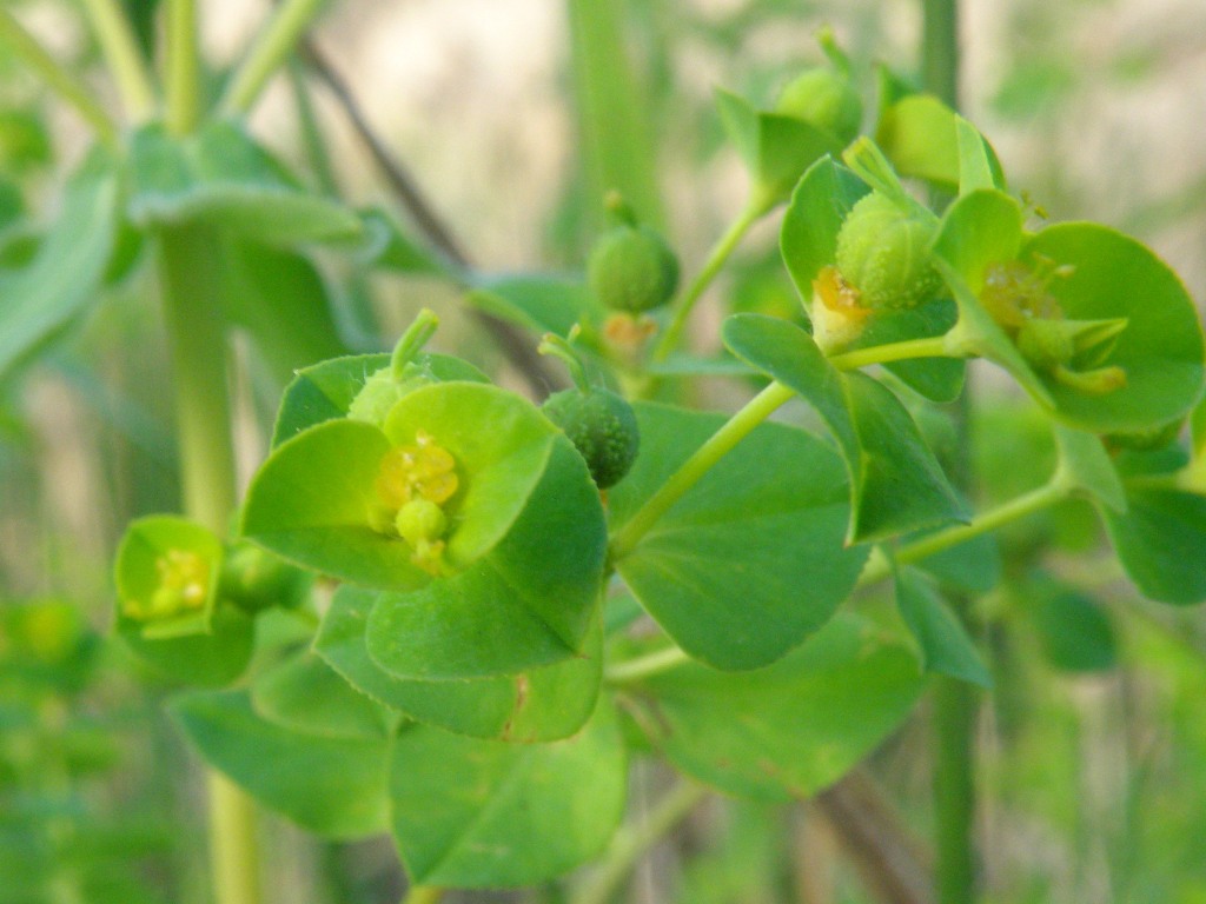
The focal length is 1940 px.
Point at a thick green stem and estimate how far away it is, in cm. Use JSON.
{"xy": [698, 466], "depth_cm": 6.5}
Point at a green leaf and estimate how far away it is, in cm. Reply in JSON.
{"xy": [348, 466], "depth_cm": 6.2}
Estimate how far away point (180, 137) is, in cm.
10.7
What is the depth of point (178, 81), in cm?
10.8
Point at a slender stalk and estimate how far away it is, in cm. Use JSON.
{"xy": [872, 567], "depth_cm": 7.9}
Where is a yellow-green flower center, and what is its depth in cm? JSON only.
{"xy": [416, 498], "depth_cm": 6.2}
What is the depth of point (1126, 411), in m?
0.06
